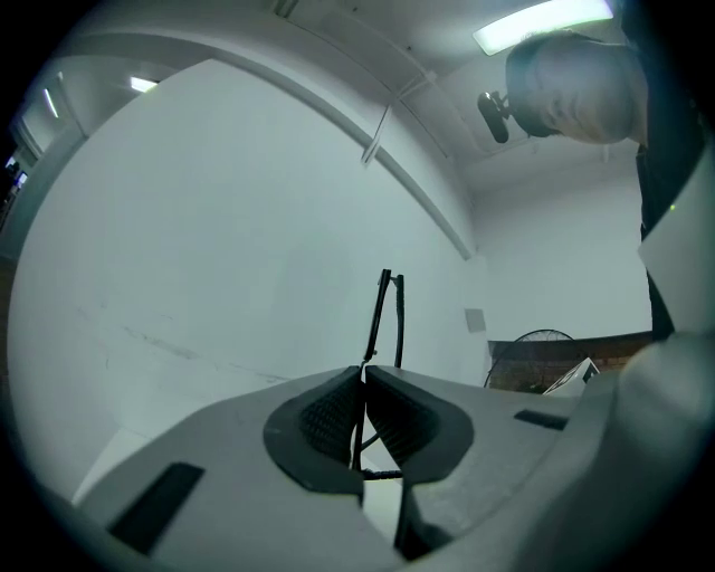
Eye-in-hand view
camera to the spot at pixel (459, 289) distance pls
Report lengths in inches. 48.4 inches
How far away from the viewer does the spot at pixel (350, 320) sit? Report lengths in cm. 58.7 centimetres
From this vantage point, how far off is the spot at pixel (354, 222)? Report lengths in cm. 65.4 centimetres
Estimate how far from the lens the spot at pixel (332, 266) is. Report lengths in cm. 57.0 centimetres
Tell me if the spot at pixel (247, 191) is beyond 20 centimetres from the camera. yep
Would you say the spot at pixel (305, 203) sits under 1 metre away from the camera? yep
